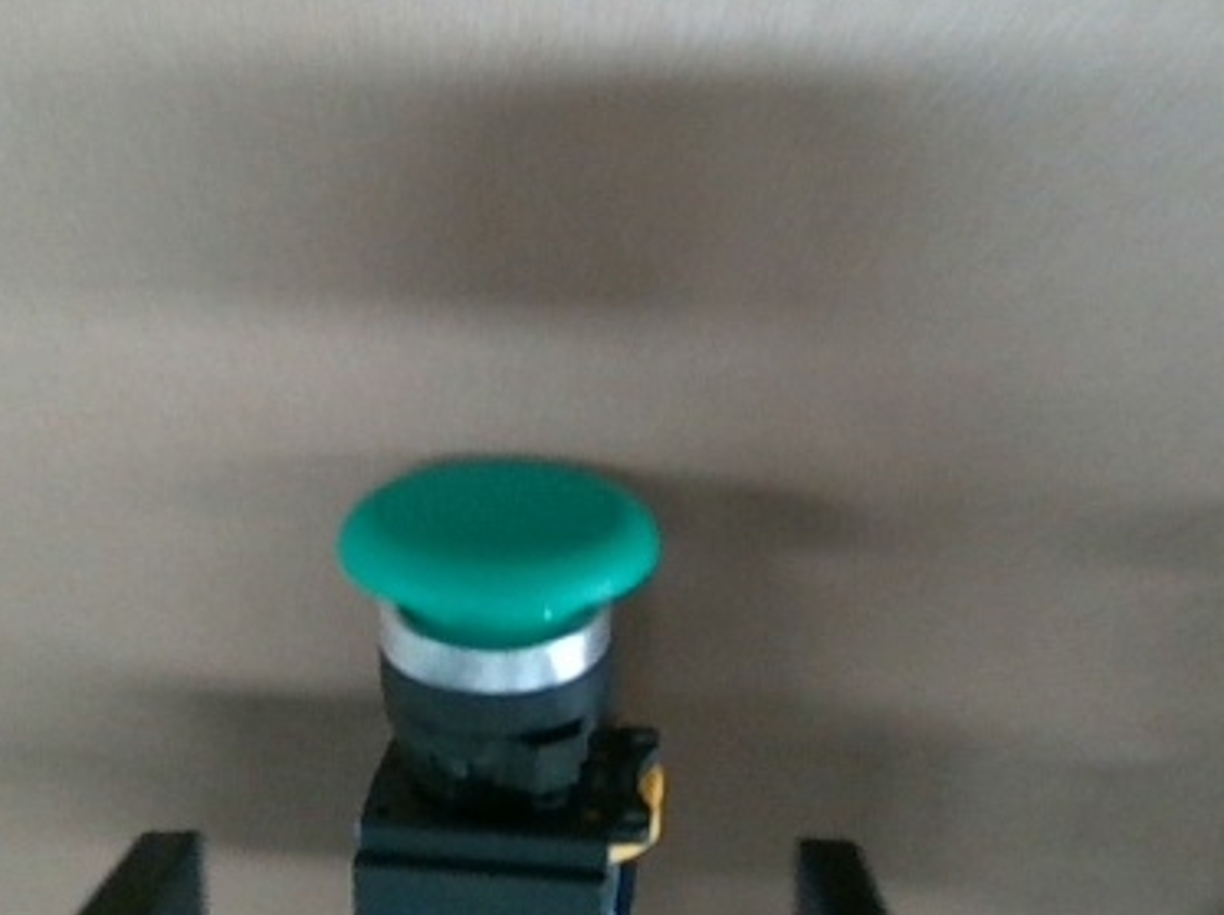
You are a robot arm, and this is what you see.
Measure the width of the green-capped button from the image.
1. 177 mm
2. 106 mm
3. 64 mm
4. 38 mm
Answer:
4
